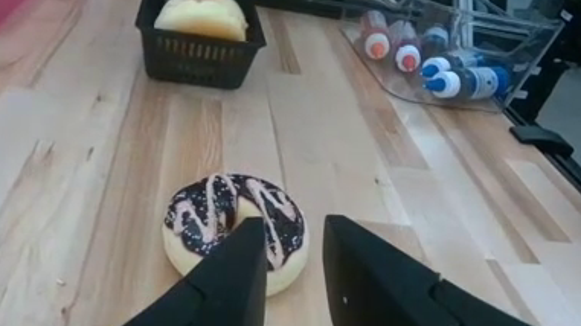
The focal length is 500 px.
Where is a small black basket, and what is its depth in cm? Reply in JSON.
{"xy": [192, 60], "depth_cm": 44.0}
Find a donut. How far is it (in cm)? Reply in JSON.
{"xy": [229, 197], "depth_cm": 29.0}
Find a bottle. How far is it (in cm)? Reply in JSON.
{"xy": [481, 83], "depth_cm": 53.9}
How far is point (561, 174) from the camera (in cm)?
45.6
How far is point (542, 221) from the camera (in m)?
0.385
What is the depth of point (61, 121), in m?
0.372
